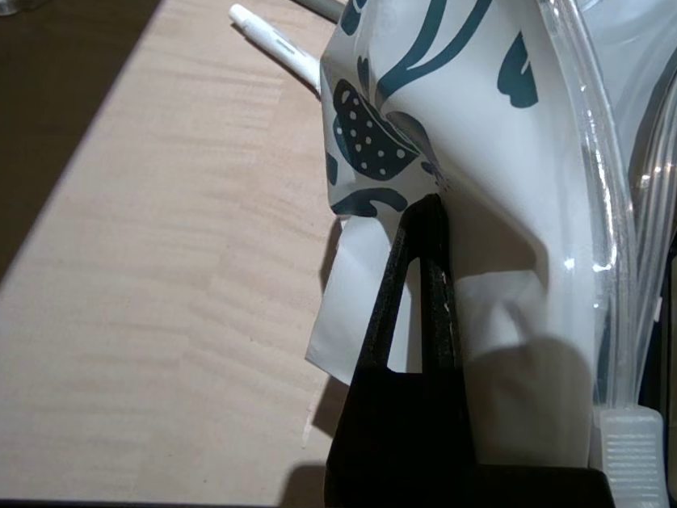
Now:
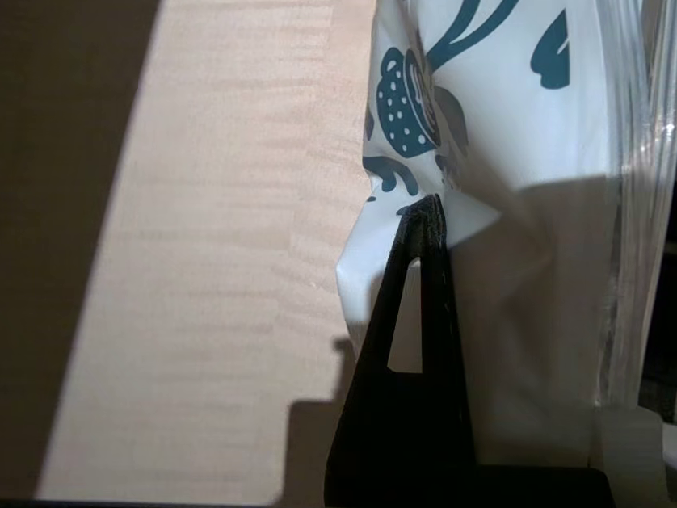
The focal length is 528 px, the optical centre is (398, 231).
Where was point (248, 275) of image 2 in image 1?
[163, 311]
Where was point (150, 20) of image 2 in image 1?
[113, 76]
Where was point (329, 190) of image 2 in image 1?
[255, 240]
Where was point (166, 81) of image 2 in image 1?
[116, 128]
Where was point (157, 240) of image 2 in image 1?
[75, 268]
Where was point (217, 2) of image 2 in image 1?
[179, 72]
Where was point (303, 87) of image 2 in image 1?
[245, 150]
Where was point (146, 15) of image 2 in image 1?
[110, 72]
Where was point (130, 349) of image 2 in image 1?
[19, 374]
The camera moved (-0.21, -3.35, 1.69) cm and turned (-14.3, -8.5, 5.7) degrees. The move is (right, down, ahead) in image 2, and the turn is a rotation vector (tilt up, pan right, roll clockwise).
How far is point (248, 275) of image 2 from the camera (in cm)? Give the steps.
In image 1: (163, 311)
Lens distortion: small
Corrected for the turn = (163, 311) rotated by (14.3, 8.5, -5.7) degrees = (256, 196)
Shift in y = 196 - 275 = -79 px
Pixels from centre = 196 - 231 = -35 px
Depth = (focal length * move down - pixels from centre * move ahead) / shift = (528 * (-3.35) - (-35) * 1.69) / (-79) = (-1768.8 - (-59.15)) / (-79) = -1709.65 / (-79) = 21.6 cm
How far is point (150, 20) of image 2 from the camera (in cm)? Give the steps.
In image 1: (113, 76)
Lens distortion: small
Corrected for the turn = (113, 76) rotated by (14.3, 8.5, -5.7) degrees = (164, -36)
Shift in y = -36 - 20 = -56 px
Pixels from centre = -36 - 231 = -267 px
Depth = (focal length * move down - pixels from centre * move ahead) / shift = (528 * (-3.35) - (-267) * 1.69) / (-56) = (-1768.8 - (-451.23)) / (-56) = -1317.57 / (-56) = 23.5 cm
